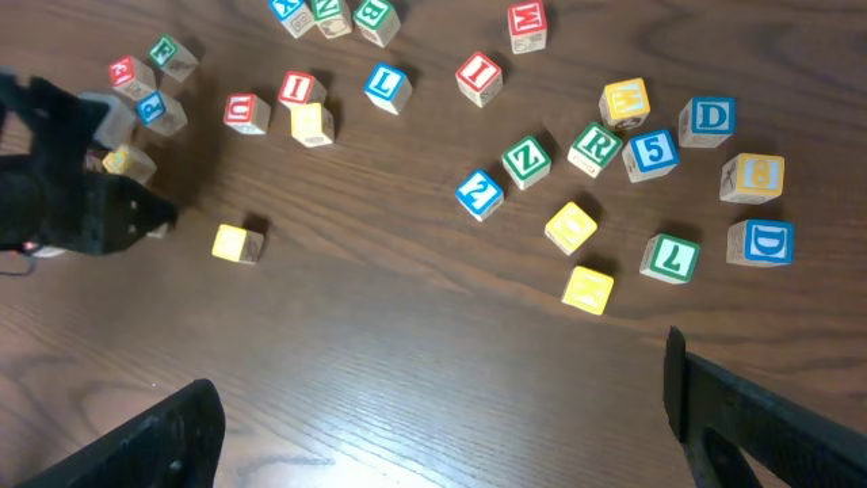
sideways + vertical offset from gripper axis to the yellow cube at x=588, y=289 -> Right by 12.2 cm; down by 10.3 cm
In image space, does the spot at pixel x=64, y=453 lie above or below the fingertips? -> Below
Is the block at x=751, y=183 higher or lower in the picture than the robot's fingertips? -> Higher
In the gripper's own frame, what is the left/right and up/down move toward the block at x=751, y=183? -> Right by 24.0 cm; down by 2.5 cm
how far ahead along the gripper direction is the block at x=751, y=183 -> Approximately 24.5 cm
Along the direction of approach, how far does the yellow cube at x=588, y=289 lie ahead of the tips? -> Approximately 22.3 cm
